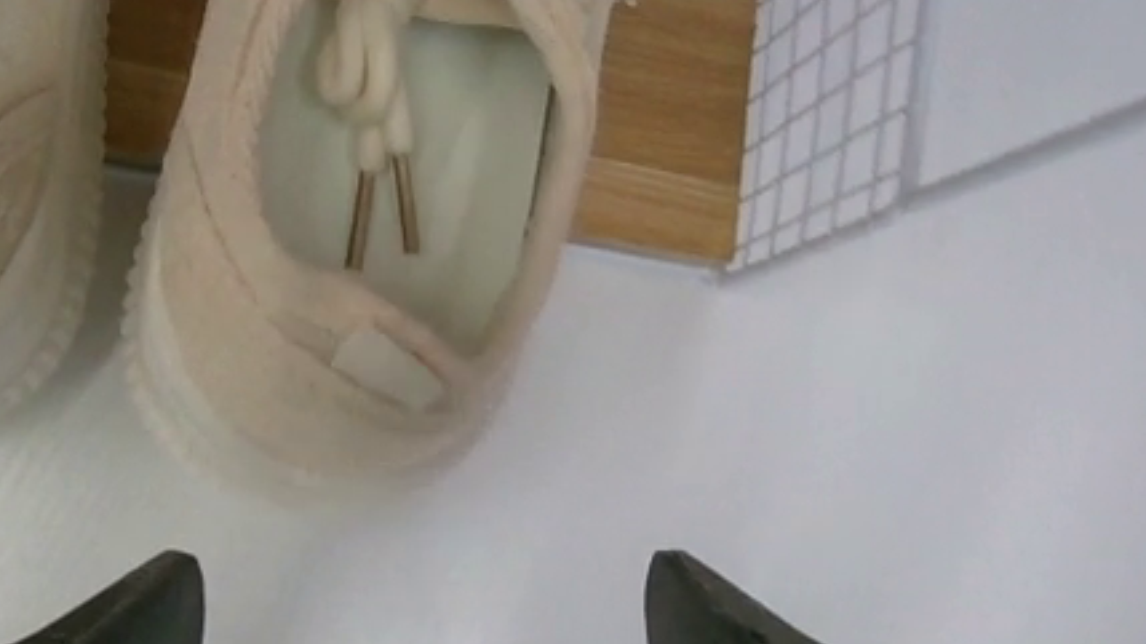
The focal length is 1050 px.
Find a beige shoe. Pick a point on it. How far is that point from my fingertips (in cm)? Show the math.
Where the fingertips would meet: pixel (422, 581), depth ≈ 14.9 cm
Beige shoe: pixel (380, 150), depth ≈ 17.3 cm
Forward = object depth - fingertip depth = 17.3 - 14.9 = 2.4 cm
Right of the fingertips ≈ -0.8 cm
Down from the fingertips ≈ -6.8 cm
Total distance = √(forward² + right² + down²) = √(2.4² + (-0.8)² + (-6.8)²) = 7.3 cm
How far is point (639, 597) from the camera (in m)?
0.27
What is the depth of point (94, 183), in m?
0.21
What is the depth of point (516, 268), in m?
0.17
